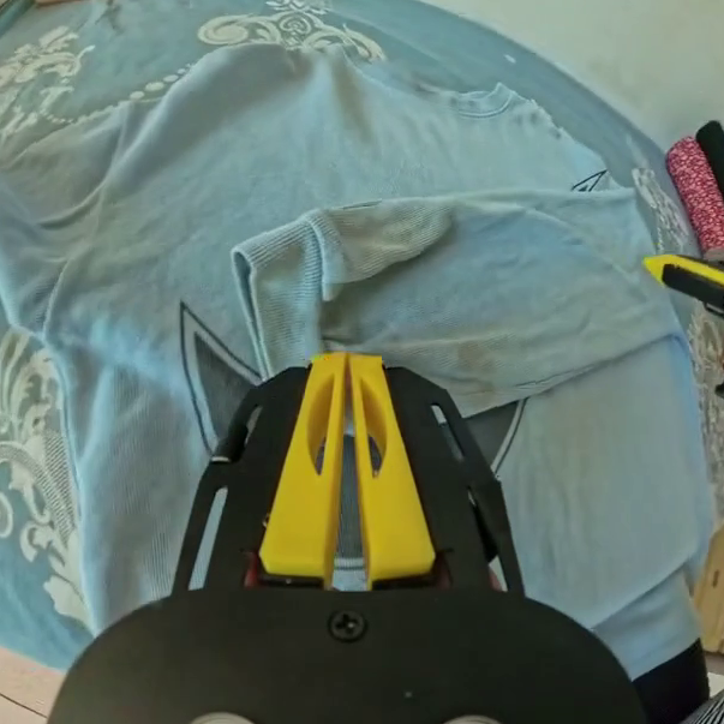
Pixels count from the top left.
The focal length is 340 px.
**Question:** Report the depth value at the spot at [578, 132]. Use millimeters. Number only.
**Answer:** 479

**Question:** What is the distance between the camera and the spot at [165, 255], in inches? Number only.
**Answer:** 9.0

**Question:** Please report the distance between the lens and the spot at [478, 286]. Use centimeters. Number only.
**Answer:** 30.1

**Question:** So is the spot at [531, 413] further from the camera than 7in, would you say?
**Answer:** yes

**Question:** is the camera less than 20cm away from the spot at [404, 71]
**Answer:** no

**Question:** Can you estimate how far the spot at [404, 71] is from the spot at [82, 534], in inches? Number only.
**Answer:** 23.9

